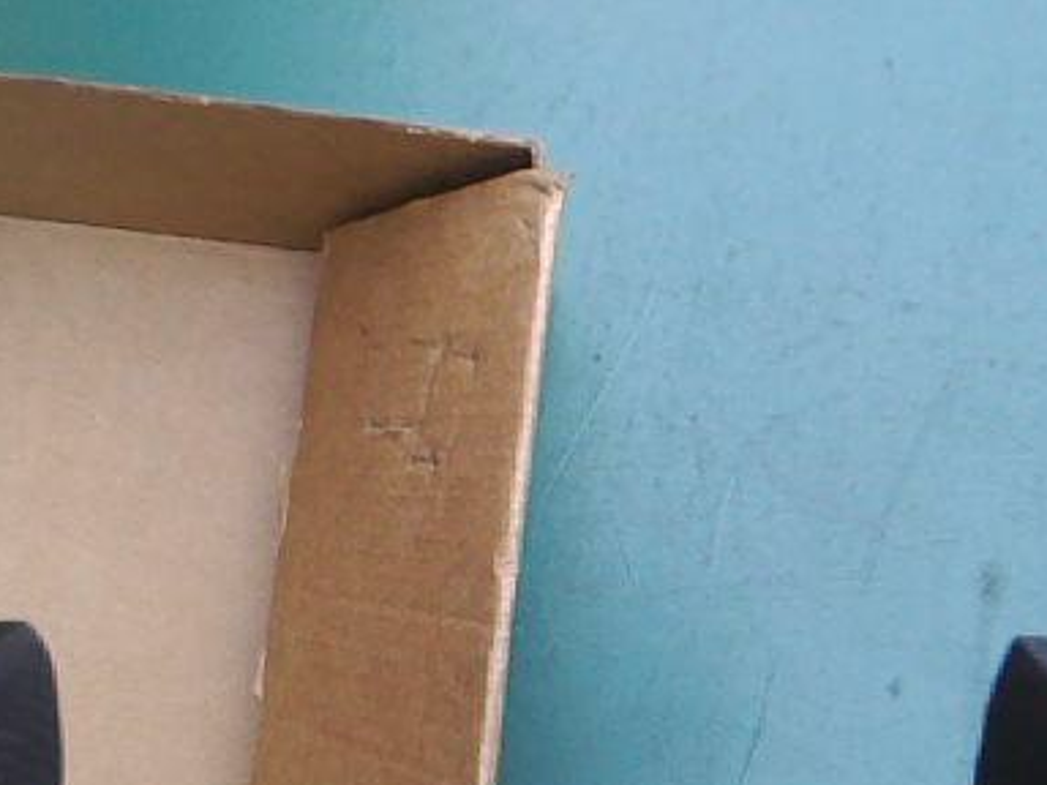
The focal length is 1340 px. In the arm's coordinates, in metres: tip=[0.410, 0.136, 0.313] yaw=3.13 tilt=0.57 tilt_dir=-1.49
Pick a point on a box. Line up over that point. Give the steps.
Box: at (156, 377)
Going straight down, the gripper lands at: (558, 674)
Error right in the image: about -0.107 m
Error up in the image: about 0.075 m
Image right, in the arm's axes = (cos(yaw), sin(yaw)) = (cos(3.13), sin(3.13)) = (-1.000, 0.012)
Image up, in the arm's axes = (-sin(yaw), cos(yaw)) = (-0.012, -1.000)
Move = error right * image right + error up * image up = -0.107 * (-1.000, 0.012) + 0.075 * (-0.012, -1.000) = (0.106, -0.076) m
Goal = tip + move = (0.410, 0.136) + (0.106, -0.076) = (0.516, 0.060) m
Distance to move = sqrt(0.106^2 + (-0.076)^2) = 0.130 m
Lined up to begin with (within 0.02 m)? 0.130 >= 0.02, so no
